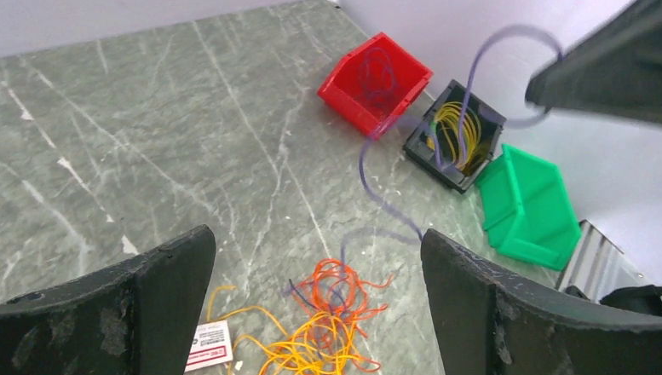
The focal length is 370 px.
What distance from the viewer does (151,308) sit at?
97 millimetres

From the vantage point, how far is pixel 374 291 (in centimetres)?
45.5

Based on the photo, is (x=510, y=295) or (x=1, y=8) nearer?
(x=510, y=295)

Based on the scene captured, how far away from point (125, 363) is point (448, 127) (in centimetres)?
67.0

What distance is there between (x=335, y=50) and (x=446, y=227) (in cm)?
39.0

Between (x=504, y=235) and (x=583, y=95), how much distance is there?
44.1 centimetres

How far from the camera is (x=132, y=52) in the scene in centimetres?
51.2

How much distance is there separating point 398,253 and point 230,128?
0.29 meters

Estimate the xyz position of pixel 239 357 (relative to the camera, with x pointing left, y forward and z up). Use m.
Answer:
(0.090, 0.358, -0.167)

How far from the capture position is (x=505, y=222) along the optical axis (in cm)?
55.4

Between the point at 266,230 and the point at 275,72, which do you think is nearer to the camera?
the point at 266,230

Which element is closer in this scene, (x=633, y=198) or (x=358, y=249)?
(x=358, y=249)

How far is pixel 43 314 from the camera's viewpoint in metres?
0.06

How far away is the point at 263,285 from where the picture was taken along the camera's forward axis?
40.7 cm

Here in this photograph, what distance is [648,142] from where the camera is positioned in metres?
0.61

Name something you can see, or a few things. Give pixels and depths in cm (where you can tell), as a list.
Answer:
- green bin (529,207)
- thin purple wire (381,199)
- black bin (454,135): 68.2 cm
- red bin (375,81): 65.6 cm

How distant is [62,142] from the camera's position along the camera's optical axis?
1.331 ft

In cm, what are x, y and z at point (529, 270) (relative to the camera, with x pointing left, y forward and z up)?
(-31.7, 58.2, -13.3)
